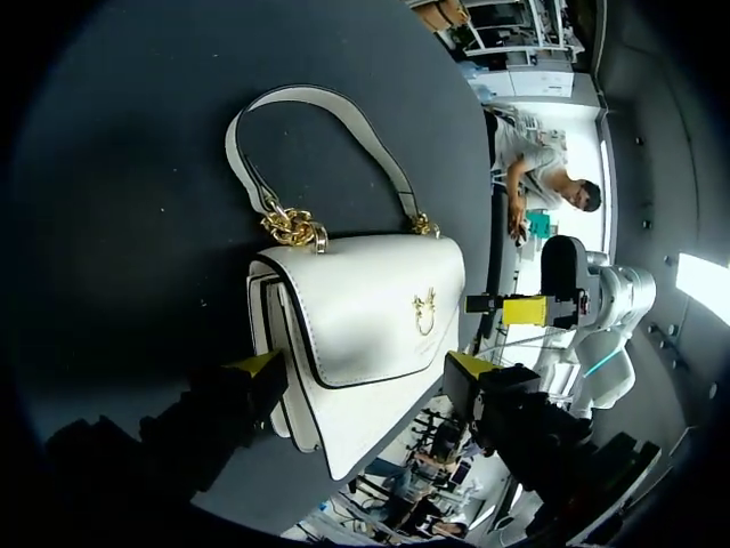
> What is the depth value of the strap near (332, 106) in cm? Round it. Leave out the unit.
14
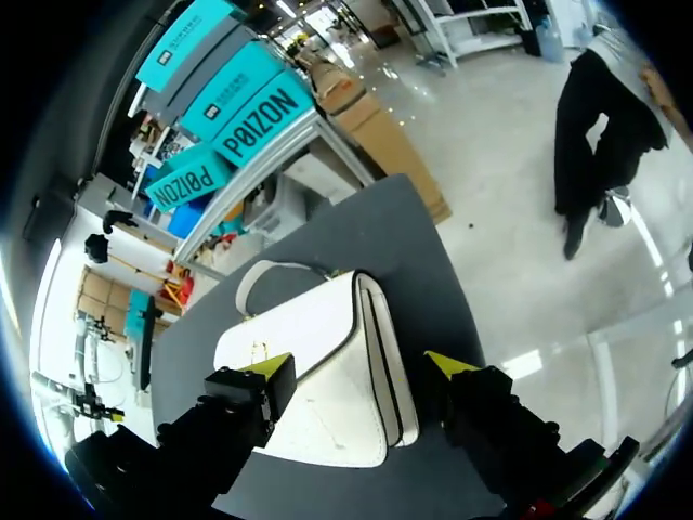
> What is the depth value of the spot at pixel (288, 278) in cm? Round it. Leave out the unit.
28
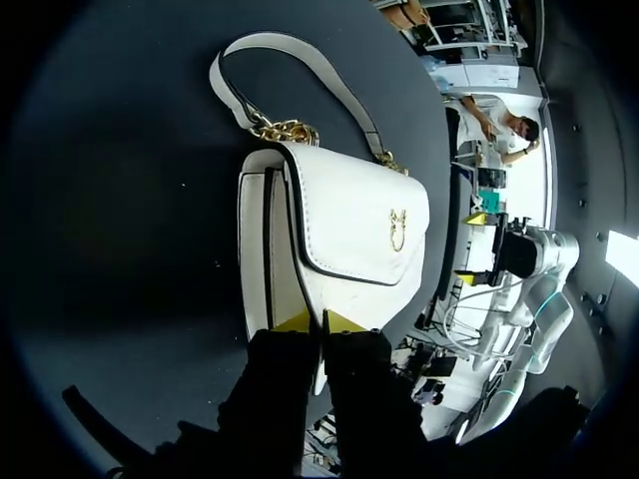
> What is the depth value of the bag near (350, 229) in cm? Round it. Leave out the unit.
11
